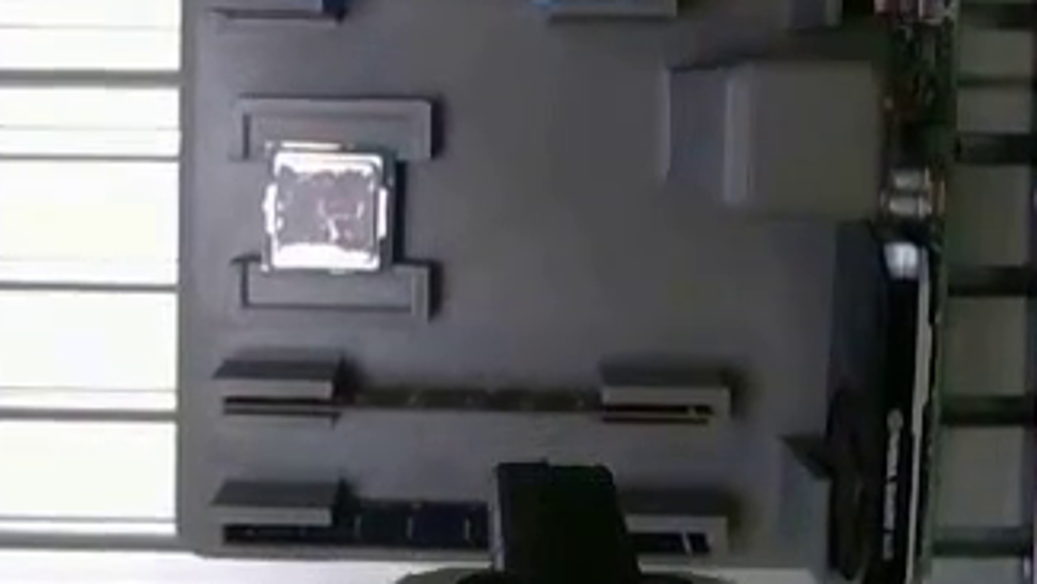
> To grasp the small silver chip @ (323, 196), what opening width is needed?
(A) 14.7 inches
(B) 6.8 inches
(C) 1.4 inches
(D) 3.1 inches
C
